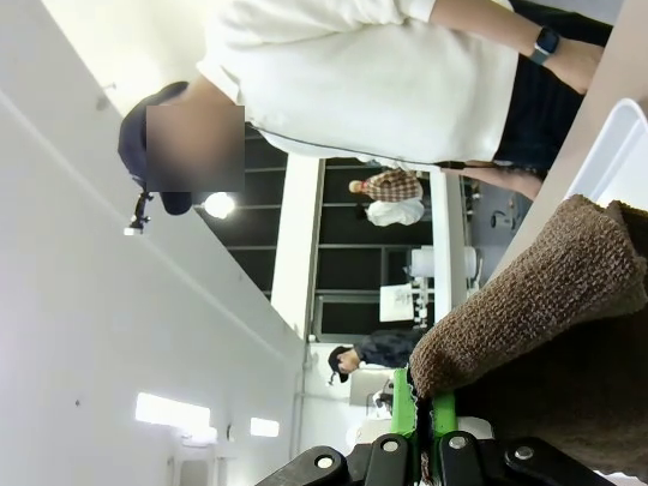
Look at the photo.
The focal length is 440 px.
Depth ordering question: the point at 111,455 in front of the point at 174,25 relative to the camera?
A) No B) Yes
Answer: B
Depth ordering question: the point at 339,323 in front of the point at 558,61 relative to the camera?
A) Yes B) No
Answer: B
Depth ordering question: the point at 310,317 in front of the point at 157,256 relative to the camera?
A) No B) Yes
Answer: A
Distance of the point at 551,91 from the lens?
A) 2.2 ft B) 6.0 ft C) 3.6 ft D) 1.3 ft
Answer: A
